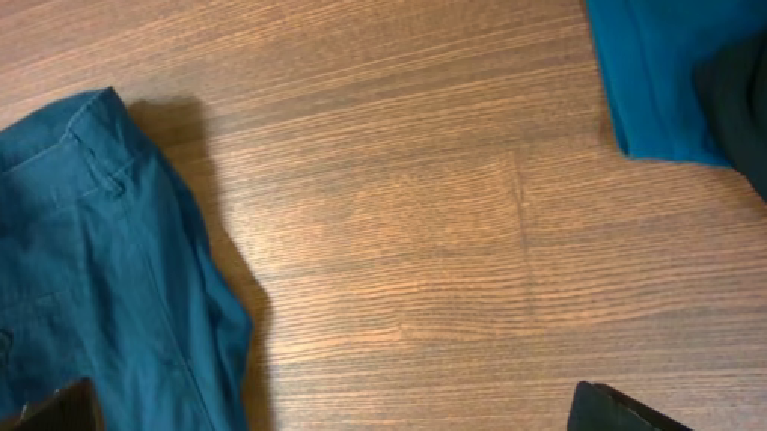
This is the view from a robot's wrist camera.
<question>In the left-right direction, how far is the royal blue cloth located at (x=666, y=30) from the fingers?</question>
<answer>Right by 16.8 cm.</answer>
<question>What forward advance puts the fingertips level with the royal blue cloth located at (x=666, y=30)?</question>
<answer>20.4 cm.</answer>
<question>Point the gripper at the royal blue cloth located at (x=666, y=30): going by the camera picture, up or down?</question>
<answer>Up.</answer>
